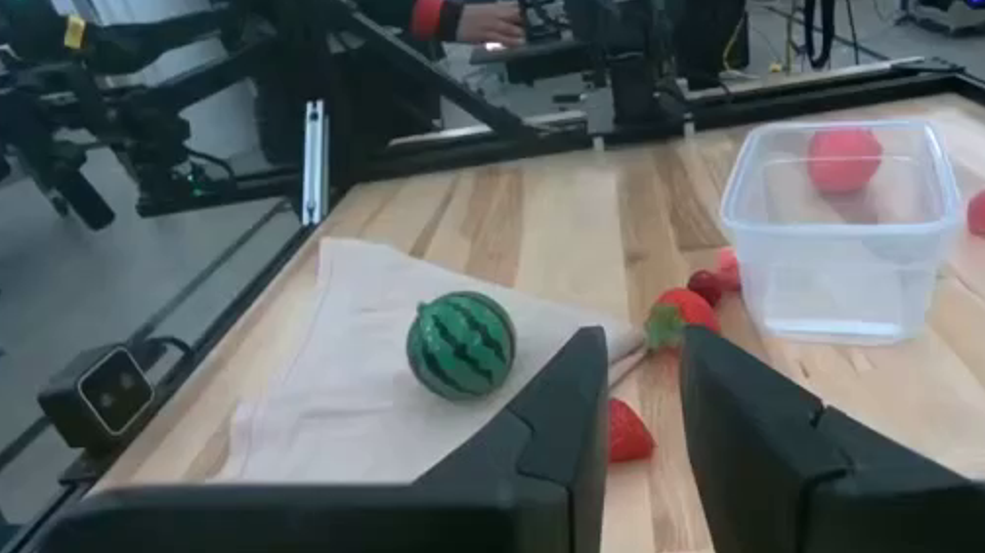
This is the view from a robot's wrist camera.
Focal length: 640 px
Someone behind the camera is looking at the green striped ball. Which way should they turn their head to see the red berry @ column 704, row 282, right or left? right
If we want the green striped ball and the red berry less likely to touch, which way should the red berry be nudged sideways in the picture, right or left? right
